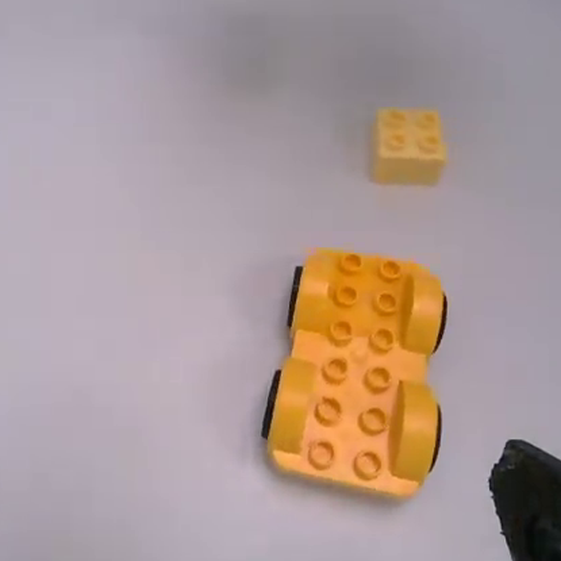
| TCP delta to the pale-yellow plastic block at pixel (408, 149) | right by 84 millimetres, up by 16 millimetres, forward by 189 millimetres |
